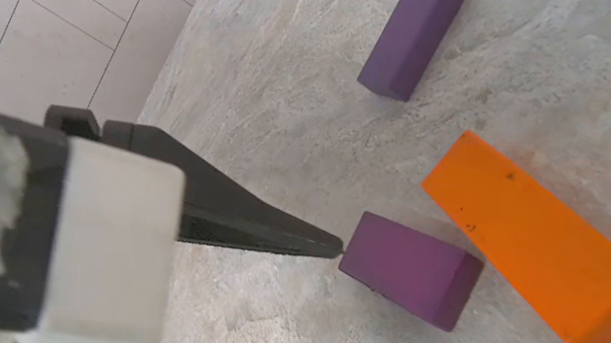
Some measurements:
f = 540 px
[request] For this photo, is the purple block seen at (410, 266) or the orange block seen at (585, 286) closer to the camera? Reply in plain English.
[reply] It looks like the orange block is nearer.
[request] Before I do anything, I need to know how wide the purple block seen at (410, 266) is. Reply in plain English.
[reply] I'd estimate 29 millimetres.
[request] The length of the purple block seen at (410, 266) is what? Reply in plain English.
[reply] Best guess, 59 millimetres.
